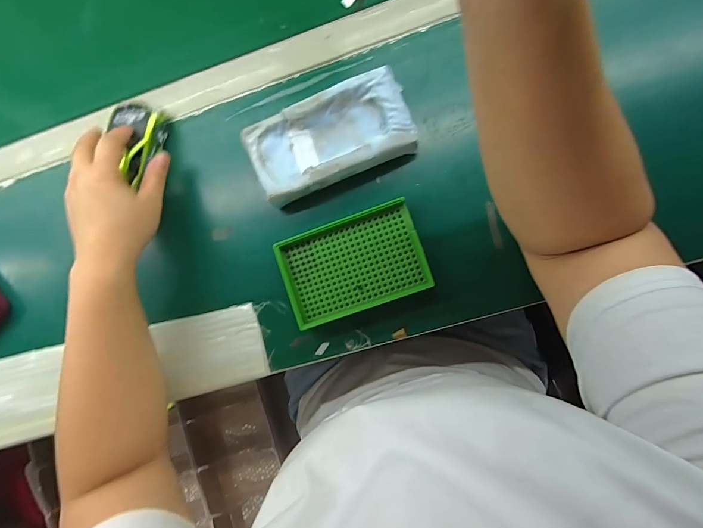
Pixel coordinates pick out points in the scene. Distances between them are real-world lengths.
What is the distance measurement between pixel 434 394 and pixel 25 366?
0.470 meters

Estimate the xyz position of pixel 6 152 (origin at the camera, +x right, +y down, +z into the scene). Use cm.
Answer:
(-42.3, -13.7, 42.0)

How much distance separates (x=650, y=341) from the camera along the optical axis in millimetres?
191

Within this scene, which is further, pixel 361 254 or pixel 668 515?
pixel 361 254

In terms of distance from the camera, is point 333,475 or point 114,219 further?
point 114,219

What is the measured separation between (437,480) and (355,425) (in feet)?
0.285

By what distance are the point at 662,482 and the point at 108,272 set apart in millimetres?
398

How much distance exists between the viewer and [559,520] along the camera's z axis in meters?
0.177

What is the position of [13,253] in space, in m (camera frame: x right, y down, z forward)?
(-0.422, -0.013, 0.427)

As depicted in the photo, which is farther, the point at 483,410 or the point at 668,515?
the point at 483,410

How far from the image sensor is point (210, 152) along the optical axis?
38.5 centimetres

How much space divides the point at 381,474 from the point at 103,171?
34.6 centimetres

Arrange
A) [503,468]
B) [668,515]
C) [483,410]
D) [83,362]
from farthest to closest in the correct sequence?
1. [83,362]
2. [483,410]
3. [503,468]
4. [668,515]

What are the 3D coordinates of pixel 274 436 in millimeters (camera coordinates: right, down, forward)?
(-126, 285, 559)

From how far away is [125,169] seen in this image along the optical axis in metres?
0.344

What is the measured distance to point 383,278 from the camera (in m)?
0.334

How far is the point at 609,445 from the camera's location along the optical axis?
0.183 metres

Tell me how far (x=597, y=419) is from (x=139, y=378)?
0.378 m

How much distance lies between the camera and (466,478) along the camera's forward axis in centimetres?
22.1

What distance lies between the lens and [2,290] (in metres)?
0.406

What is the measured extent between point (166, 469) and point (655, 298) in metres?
0.427

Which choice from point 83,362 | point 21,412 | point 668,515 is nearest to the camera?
point 668,515

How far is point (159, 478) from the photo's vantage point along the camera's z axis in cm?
32.6
